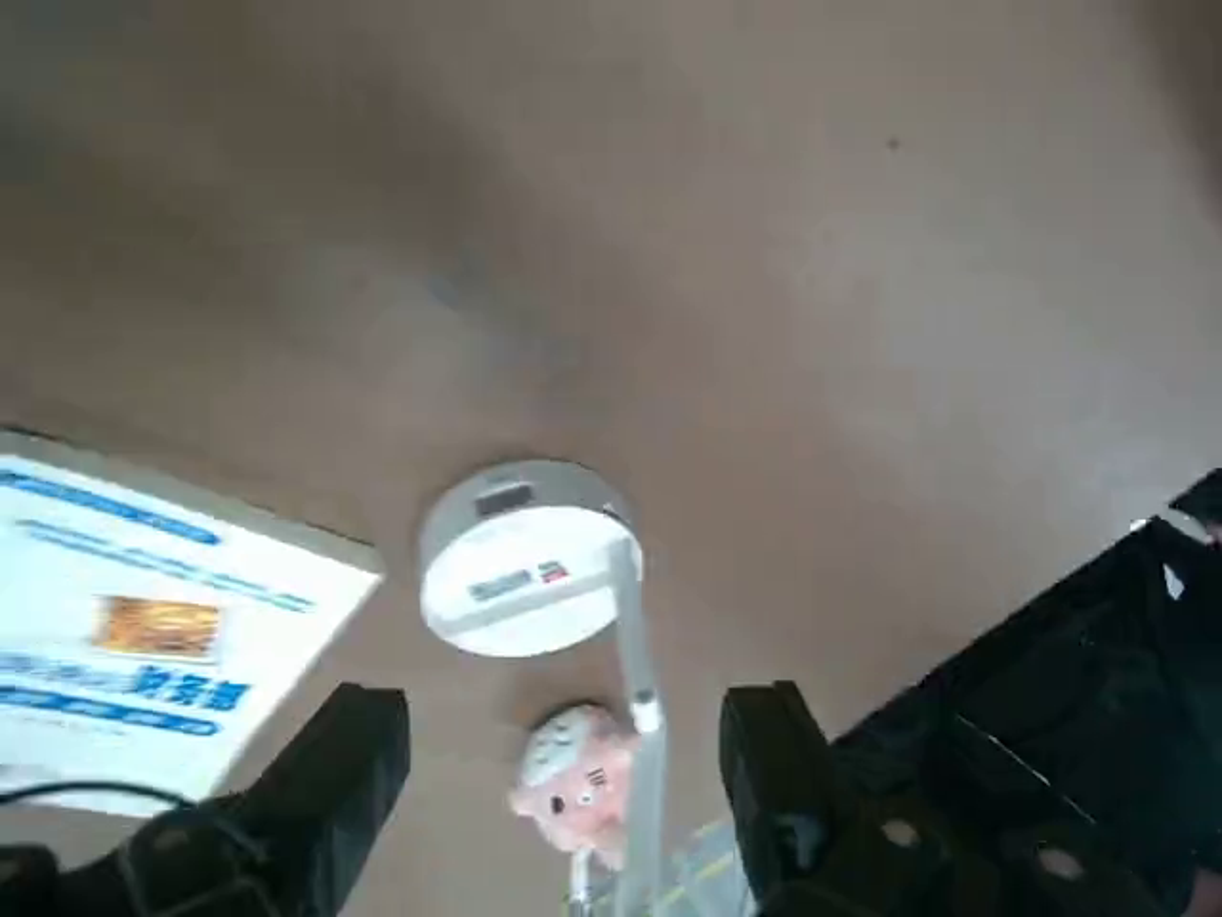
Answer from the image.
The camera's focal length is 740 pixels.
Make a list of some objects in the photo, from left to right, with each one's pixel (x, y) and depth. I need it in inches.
1. white cardboard box: [151, 623]; 14.3 in
2. white desk lamp: [529, 556]; 14.8 in
3. pink plush toy: [573, 780]; 19.3 in

